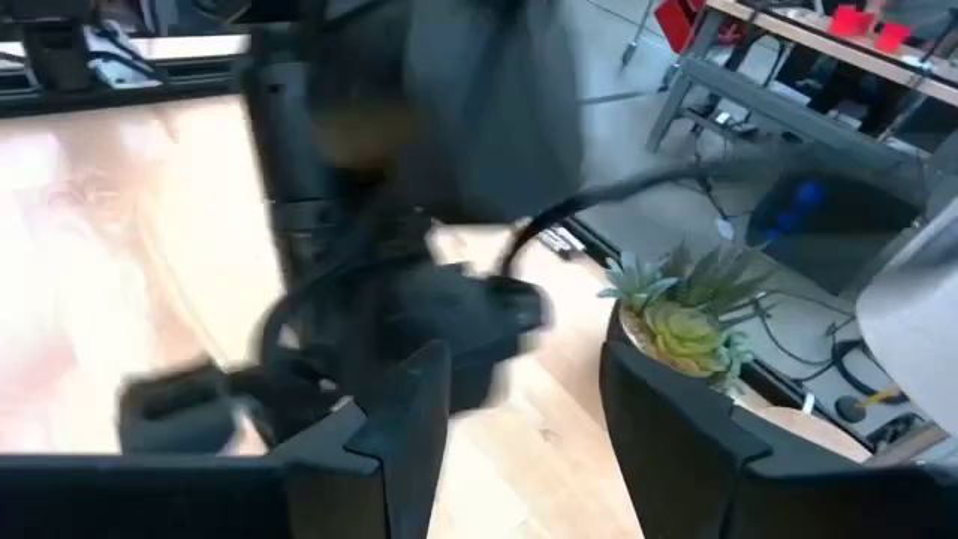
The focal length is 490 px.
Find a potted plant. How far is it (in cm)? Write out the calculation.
Position in the image: (683, 297)
Edge pixels: (601, 290), (743, 321)
Size in pixels = √((743 - 601)² + (321 - 290)²) = 145 px
Physical size ≈ 11.7 cm
Distance = focal length · physical size / size in pixels = 490 · 11.7 / 145 = 39.5 cm
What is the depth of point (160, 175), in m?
0.481
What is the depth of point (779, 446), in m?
0.061
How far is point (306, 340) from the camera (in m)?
0.183
